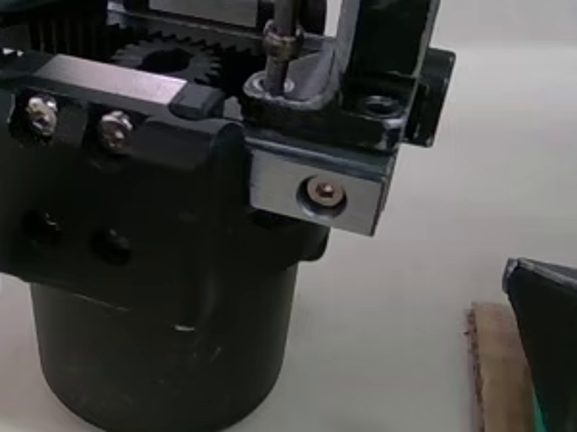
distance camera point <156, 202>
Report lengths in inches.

3.5 inches

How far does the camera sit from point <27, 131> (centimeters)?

9.0 centimeters

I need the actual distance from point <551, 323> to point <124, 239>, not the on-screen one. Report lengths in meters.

0.053 meters

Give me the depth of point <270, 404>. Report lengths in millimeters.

138 millimeters

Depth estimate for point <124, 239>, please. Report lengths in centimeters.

9.4 centimeters

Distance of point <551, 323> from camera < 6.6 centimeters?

no

